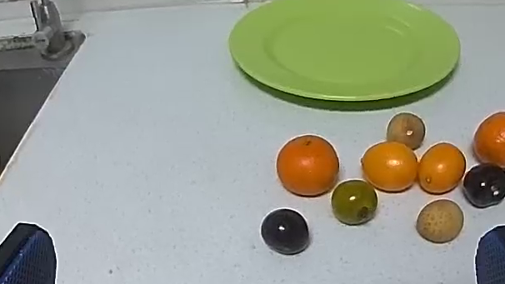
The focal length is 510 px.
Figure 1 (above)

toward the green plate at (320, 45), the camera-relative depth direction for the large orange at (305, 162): farther
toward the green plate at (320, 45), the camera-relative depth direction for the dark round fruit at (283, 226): farther
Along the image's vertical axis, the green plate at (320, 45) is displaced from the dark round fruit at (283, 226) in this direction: up.
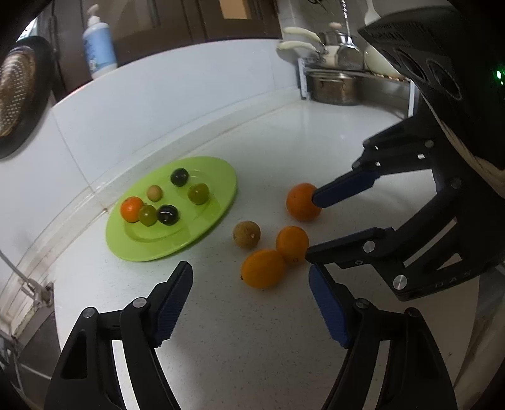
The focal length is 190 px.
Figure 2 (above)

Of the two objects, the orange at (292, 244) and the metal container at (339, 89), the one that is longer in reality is the metal container.
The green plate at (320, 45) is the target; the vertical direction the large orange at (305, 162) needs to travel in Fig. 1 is up.
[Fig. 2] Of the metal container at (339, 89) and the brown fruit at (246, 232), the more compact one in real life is the brown fruit.
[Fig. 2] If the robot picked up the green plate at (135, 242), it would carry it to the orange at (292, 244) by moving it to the right in the frame.
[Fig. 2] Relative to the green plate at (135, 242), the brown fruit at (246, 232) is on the right in the image.
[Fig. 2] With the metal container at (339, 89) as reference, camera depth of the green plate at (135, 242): closer.
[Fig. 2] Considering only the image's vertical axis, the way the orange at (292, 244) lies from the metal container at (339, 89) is down.
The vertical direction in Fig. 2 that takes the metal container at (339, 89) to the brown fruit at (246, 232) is down.
